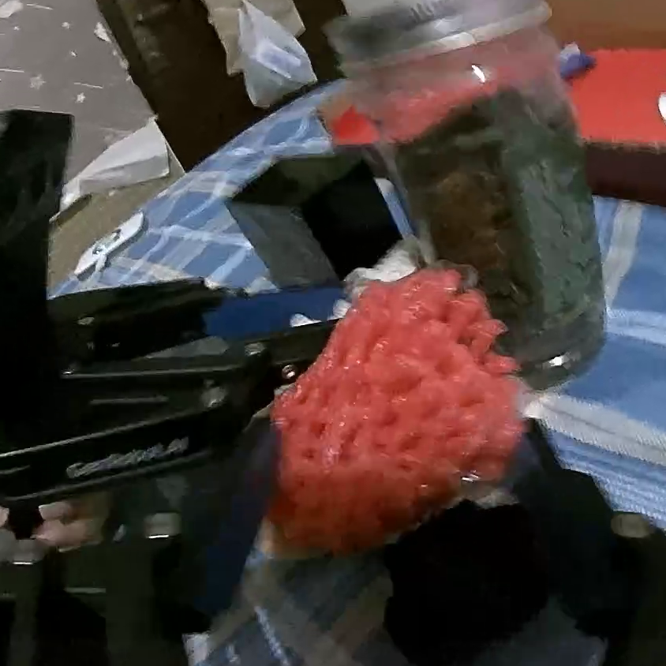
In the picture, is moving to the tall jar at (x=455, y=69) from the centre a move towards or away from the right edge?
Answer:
towards
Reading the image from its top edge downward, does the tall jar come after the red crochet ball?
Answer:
no
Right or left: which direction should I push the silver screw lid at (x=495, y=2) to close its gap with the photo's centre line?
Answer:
left
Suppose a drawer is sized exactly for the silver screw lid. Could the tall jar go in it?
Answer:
no
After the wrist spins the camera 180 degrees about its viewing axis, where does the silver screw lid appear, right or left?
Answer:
left
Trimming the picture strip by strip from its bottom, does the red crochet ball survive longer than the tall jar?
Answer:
no
